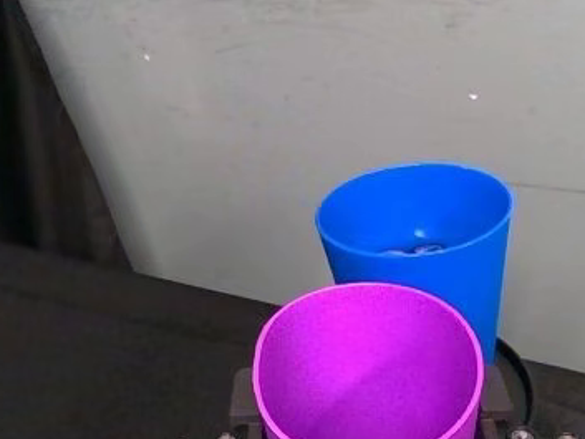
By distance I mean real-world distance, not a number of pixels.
> Distance between point (357,395) and point (224,219) please
29.1 inches
> Compute the depth of point (249,285) in camera coordinates.
37.2 inches
> Which is more close to camera, point (224,219) or point (221,53)?
Point (221,53)
> So how far is point (297,174) from point (221,53)?
6.4 inches
> Quick one: depth of point (531,106)?
22.3 inches
